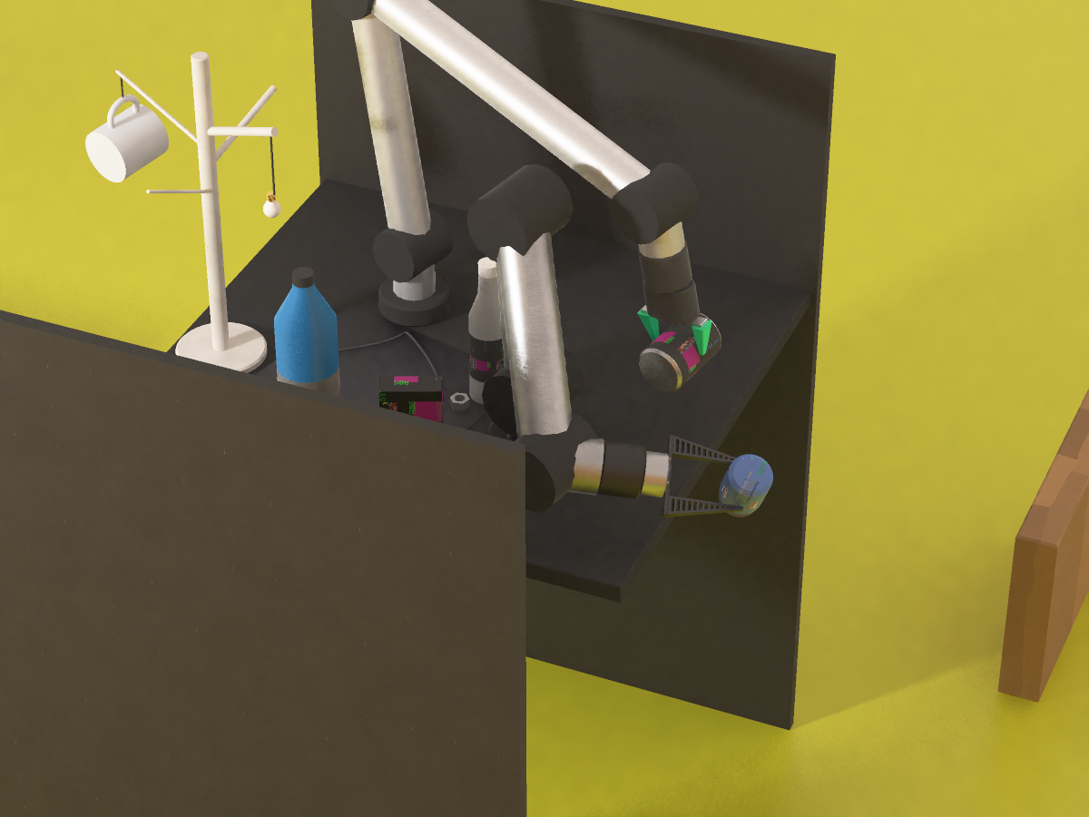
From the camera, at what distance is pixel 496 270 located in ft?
14.125

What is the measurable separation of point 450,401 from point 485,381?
0.203 ft

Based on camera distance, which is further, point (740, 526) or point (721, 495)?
point (740, 526)

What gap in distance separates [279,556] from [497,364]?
2.310 ft

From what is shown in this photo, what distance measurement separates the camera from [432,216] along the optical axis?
470.4cm

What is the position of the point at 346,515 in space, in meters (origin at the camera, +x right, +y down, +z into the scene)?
(-0.246, 0.132, 3.845)

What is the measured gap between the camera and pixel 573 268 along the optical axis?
487.2cm

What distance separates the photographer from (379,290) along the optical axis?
4.759 m

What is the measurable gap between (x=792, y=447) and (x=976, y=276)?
1609 mm

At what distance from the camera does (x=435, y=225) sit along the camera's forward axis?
4.695m

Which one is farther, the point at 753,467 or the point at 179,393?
the point at 753,467

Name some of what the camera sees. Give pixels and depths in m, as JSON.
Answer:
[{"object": "nut", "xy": [459, 401], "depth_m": 4.558}, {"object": "bulb", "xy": [271, 206], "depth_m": 4.421}]

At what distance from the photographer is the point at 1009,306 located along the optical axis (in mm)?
6407

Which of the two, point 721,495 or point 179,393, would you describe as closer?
point 179,393

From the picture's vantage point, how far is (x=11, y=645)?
166.89 inches

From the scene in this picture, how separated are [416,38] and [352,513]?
88.9 centimetres

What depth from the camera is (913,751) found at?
17.419 ft

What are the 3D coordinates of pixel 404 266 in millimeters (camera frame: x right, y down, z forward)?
(-211, -214, 4677)
